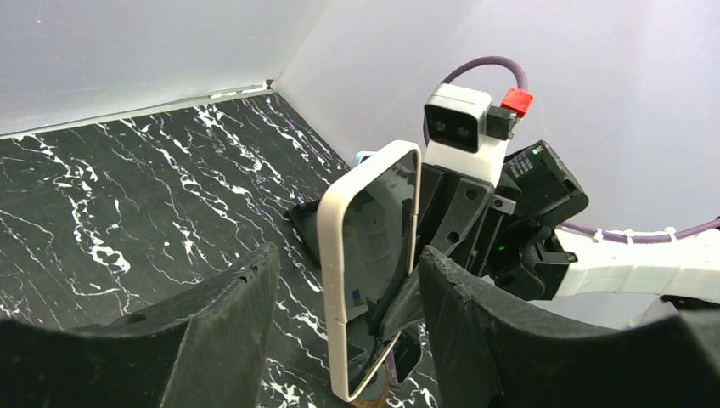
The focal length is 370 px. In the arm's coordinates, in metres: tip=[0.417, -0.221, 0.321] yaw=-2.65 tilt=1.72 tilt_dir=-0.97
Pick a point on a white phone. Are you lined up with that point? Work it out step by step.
White phone: pixel (368, 203)
Where the gripper would land if it went straight down: (338, 259)
Error right in the image ~ 0.004 m
Error up in the image ~ 0.022 m
Image right, in the arm's axes = (cos(yaw), sin(yaw)) = (cos(-2.65), sin(-2.65)) = (-0.882, -0.472)
Image up, in the arm's axes = (-sin(yaw), cos(yaw)) = (0.472, -0.882)
Move = error right * image right + error up * image up = 0.004 * (-0.882, -0.472) + 0.022 * (0.472, -0.882) = (0.007, -0.021) m
Goal = tip + move = (0.417, -0.221) + (0.007, -0.021) = (0.424, -0.242) m
Distance to move = sqrt(0.007**2 + (-0.021)**2) = 0.022 m
Lined up (within 0.02 m)? 0.022 >= 0.02, so no
